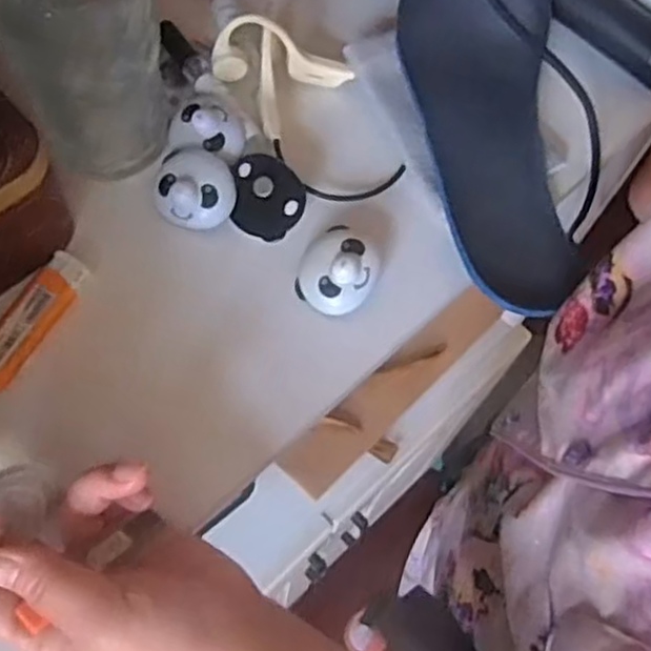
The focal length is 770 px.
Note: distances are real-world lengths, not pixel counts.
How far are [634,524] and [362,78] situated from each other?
0.291 m

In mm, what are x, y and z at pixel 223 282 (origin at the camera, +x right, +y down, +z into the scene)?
(-55, -23, 417)

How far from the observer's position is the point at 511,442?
39.5 centimetres

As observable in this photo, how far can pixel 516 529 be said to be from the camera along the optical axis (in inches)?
14.04

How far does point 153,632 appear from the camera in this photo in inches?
11.07

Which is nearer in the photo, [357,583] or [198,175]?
[198,175]

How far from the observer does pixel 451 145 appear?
1.433ft

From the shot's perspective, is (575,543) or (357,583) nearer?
(575,543)

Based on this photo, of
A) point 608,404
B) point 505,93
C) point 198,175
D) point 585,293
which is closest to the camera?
point 608,404

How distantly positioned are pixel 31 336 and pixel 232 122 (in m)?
0.159

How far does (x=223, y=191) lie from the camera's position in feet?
1.351

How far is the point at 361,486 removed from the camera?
0.755 meters

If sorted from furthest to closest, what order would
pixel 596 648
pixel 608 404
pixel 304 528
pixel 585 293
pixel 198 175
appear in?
pixel 304 528, pixel 198 175, pixel 585 293, pixel 608 404, pixel 596 648

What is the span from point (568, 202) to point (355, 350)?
164mm

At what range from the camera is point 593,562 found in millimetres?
288

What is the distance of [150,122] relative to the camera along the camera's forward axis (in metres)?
0.414

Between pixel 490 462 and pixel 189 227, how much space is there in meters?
0.208

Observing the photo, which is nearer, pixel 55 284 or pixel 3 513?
pixel 3 513

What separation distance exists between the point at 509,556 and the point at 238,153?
0.252m

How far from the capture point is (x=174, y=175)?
0.413 meters

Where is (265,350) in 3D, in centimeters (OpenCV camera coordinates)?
(-3.1, 1.3, 39.9)

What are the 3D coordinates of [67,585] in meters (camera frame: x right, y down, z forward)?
(-0.097, 0.098, 0.284)

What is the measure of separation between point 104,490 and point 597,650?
0.635 ft
